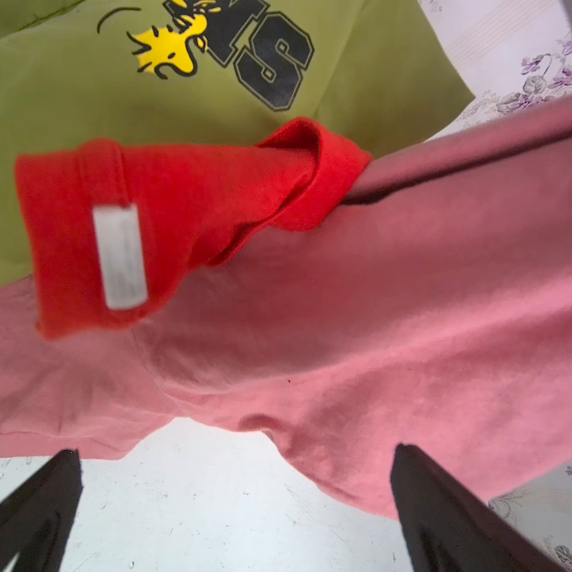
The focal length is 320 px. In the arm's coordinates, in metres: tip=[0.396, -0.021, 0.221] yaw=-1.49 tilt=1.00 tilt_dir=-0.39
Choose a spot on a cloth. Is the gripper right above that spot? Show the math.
Cloth: pixel (507, 342)
Spot straight below the gripper: (88, 439)
Offset right in the image ≈ 0.091 m
Offset up in the image ≈ 0.037 m
Image right, in the arm's axes = (cos(yaw), sin(yaw)) = (cos(-1.49), sin(-1.49)) = (0.081, -0.997)
Image up, in the arm's axes = (-sin(yaw), cos(yaw)) = (0.997, 0.081)
Move = offset right × image right + offset up × image up = 0.091 × (0.081, -0.997) + 0.037 × (0.997, 0.081) = (0.044, -0.088) m
New position = tip + move = (0.396, -0.021) + (0.044, -0.088) = (0.440, -0.109) m
Distance to move = √(0.044² + (-0.088)²) = 0.098 m
Lined up (within 0.02 m)? 0.098 ≥ 0.02, so no
